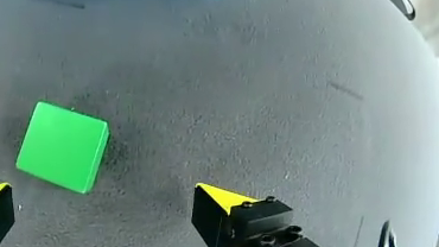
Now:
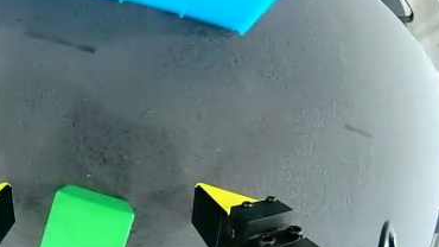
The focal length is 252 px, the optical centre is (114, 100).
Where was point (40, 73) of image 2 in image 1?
[36, 25]
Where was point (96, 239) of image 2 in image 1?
[68, 144]
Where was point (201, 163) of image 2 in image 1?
[178, 99]
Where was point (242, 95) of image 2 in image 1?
[217, 43]
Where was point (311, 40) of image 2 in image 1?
[288, 5]
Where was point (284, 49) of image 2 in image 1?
[258, 9]
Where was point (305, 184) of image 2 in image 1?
[291, 132]
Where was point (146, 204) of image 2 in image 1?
[124, 136]
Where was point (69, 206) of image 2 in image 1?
[46, 112]
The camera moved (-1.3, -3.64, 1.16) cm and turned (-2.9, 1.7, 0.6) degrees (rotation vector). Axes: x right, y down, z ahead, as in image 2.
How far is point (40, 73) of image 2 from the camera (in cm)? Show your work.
In image 1: (36, 25)
Lens distortion: too large to triangulate
Depth by eye ≈ 12.2 cm
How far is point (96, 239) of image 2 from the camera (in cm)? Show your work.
In image 1: (68, 144)
Lens distortion: too large to triangulate
Depth by eye ≈ 7.8 cm
